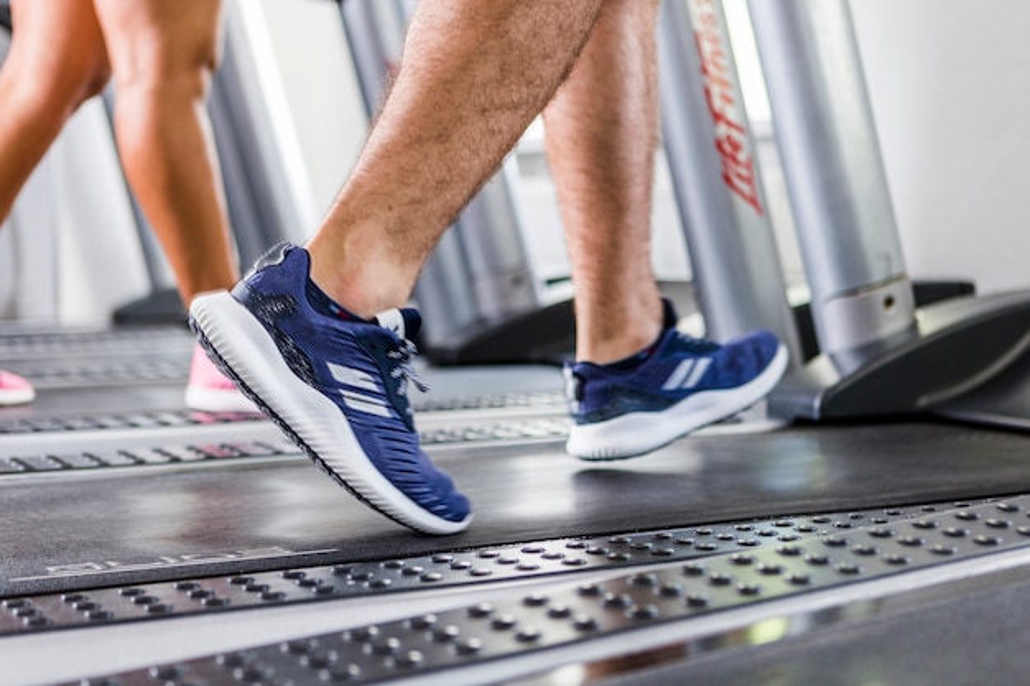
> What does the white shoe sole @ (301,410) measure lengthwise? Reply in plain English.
Judging from the image, the white shoe sole @ (301,410) is about 0.27 meters long.
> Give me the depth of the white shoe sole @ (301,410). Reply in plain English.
The white shoe sole @ (301,410) is at a depth of 1.77 meters.
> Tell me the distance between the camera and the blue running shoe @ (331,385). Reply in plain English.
The blue running shoe @ (331,385) lies at roughly 1.79 meters from the camera.
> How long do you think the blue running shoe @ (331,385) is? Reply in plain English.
In real life, the blue running shoe @ (331,385) is about 0.27 meters long.
